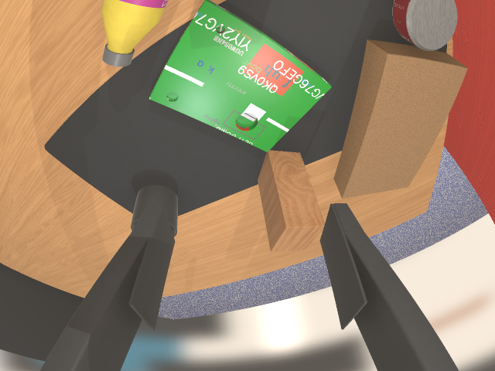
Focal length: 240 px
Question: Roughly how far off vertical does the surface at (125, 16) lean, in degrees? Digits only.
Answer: 84

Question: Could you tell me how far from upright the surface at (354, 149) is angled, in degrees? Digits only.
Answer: 0

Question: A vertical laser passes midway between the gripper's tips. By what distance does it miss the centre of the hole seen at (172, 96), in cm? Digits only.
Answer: 7.7

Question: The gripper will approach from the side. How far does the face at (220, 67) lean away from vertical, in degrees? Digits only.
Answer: 90

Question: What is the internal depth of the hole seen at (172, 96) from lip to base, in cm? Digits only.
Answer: 0.3

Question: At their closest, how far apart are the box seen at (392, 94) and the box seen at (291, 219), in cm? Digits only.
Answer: 7.1

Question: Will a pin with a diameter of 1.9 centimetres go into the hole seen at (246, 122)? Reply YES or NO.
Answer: YES

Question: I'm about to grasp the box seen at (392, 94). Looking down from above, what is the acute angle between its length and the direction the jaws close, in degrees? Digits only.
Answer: 87

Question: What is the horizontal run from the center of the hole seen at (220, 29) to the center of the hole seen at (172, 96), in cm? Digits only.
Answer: 9.2

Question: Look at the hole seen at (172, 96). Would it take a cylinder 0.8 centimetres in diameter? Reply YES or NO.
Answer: YES

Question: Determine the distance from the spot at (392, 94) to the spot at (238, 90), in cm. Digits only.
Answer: 17.9

